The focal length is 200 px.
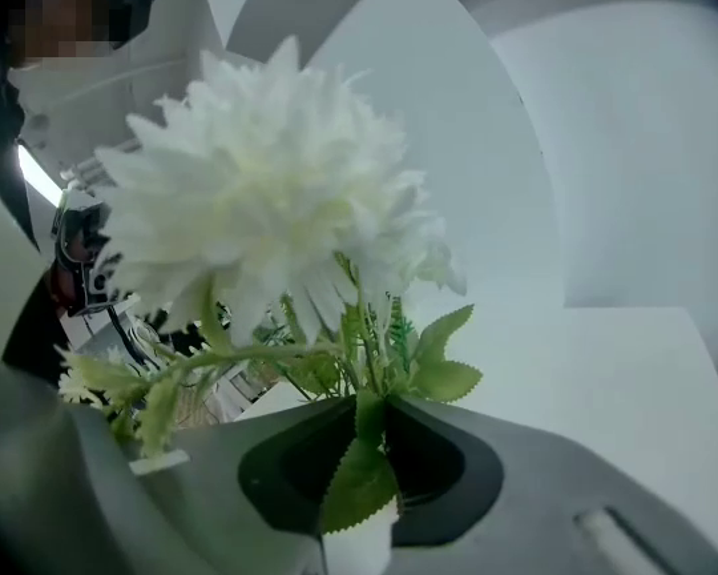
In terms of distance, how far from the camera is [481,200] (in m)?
0.305

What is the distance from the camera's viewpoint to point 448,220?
36.9cm

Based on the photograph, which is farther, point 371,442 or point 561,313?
point 561,313

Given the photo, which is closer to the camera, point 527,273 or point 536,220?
point 536,220

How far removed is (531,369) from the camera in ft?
0.759

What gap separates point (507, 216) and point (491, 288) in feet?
0.499

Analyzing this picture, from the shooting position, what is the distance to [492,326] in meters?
0.371

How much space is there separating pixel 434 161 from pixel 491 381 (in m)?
0.399

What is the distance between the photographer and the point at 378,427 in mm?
91

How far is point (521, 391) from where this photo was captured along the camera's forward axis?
210 mm

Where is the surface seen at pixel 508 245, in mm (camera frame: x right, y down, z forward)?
(270, -80, 308)

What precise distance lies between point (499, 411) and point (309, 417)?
0.900ft

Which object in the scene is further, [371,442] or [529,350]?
[529,350]

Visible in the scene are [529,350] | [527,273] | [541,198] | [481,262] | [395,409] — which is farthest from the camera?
[481,262]

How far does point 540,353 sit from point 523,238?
0.199 m

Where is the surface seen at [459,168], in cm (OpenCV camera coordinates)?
(17.3, -21.5, 30.5)

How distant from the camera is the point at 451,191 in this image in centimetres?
33.6

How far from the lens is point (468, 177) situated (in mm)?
302

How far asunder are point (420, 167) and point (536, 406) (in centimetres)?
44.2

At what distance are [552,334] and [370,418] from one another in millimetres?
372

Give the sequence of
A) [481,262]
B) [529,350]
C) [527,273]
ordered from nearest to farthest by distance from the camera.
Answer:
[529,350] < [527,273] < [481,262]

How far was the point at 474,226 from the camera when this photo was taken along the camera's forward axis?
1.112 ft

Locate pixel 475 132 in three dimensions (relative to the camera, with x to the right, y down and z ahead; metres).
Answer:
(0.184, -0.259, 0.255)
